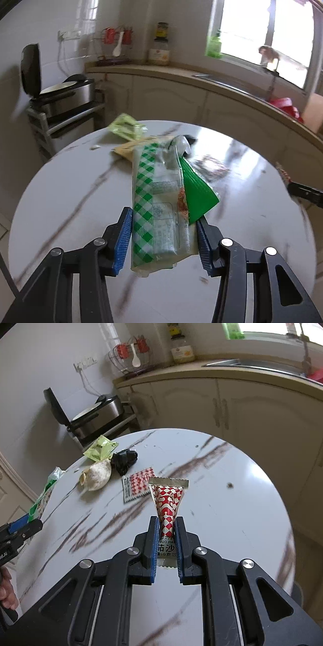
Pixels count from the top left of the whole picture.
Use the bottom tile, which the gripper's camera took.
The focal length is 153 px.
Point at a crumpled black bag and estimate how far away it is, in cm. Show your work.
Pixel: (124, 461)
Opposite edges: (115, 469), (131, 450)
Span in the image = sqrt((131 - 115)^2 + (469 - 450)^2) = 25 px
True span ≈ 4.8 cm
Distance = focal length * true span / span in the image = 153 * 4.8 / 25 = 29.4 cm
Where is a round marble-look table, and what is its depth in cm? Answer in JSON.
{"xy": [228, 477], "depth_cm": 21.3}
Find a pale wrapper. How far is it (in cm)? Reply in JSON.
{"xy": [96, 475], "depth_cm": 27.2}
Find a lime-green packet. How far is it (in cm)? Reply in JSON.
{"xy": [100, 448], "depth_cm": 37.6}
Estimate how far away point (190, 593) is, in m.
0.128
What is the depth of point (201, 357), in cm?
83.4
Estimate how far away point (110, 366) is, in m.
0.881
